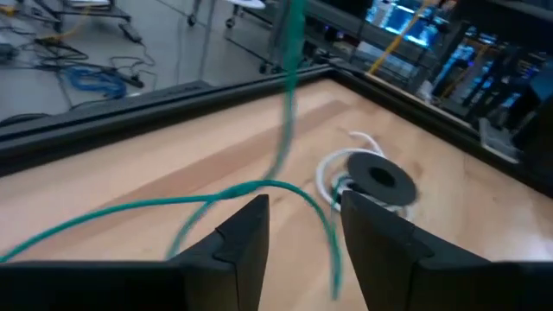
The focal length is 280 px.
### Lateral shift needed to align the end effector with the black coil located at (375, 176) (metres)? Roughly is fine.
0.08 m to the right or so.

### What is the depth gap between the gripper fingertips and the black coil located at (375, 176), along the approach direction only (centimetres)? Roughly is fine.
About 14 cm along the axis.

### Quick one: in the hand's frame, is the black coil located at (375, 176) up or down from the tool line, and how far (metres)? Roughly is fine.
Move the gripper 0.05 m down.

